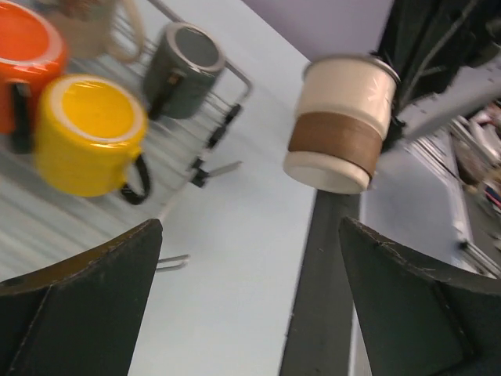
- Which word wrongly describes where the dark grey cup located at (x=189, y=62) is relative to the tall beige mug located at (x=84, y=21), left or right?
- left
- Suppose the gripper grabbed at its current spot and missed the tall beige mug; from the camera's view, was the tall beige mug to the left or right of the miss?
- left
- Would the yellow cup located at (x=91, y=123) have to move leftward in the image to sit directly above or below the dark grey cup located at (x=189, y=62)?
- no
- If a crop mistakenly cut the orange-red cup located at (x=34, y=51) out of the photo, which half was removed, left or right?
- left
